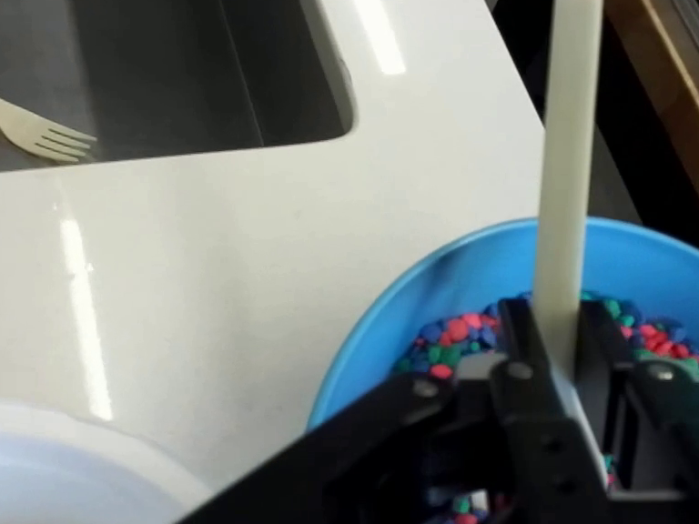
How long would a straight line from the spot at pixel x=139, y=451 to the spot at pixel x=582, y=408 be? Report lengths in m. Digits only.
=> 0.101
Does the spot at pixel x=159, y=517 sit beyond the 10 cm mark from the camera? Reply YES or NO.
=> YES
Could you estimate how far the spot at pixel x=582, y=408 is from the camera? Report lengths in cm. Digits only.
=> 14.9
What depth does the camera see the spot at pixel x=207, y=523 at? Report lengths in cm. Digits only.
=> 9.0
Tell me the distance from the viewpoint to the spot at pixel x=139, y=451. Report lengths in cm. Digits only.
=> 15.5
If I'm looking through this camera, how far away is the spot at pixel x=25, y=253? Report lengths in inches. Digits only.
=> 8.8
